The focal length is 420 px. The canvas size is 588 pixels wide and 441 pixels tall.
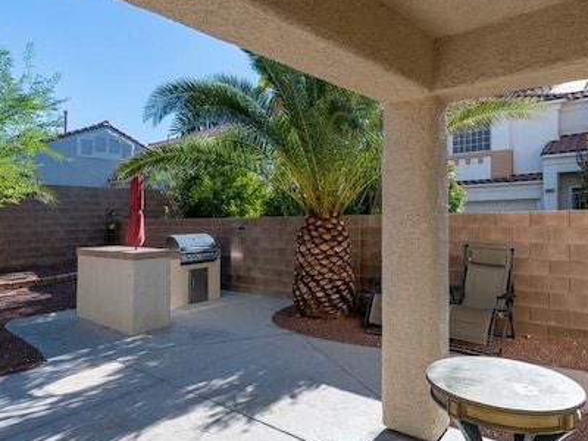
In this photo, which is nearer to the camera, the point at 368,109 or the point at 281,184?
the point at 368,109

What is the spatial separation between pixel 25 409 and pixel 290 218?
245 inches

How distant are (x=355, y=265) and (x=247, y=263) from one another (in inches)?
114

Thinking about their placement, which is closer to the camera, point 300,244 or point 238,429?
point 238,429

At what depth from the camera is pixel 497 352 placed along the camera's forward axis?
6.12 meters

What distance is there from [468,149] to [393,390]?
17.4m

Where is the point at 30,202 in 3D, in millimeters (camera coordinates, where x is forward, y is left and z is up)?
(12906, 8364, 585)

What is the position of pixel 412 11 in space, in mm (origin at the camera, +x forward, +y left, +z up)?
(2990, -833, 1489)

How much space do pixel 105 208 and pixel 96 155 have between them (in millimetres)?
7760

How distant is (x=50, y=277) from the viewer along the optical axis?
11.6 metres

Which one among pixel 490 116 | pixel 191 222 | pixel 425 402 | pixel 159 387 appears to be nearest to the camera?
pixel 425 402

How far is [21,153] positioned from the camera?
26.0ft

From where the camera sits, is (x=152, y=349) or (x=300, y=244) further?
(x=300, y=244)

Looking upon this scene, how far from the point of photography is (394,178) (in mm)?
3656

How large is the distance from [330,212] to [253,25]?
590cm

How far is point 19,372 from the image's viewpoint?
5.06 meters

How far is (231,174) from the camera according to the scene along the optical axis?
40.5ft

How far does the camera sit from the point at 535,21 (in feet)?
9.66

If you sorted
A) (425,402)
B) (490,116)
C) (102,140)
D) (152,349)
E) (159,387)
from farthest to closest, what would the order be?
1. (102,140)
2. (490,116)
3. (152,349)
4. (159,387)
5. (425,402)

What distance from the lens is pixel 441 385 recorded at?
106 inches

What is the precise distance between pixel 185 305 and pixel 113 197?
8.06 meters

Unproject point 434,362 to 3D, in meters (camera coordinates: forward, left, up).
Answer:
(3.34, -1.05, -1.07)

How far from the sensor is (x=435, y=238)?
354cm
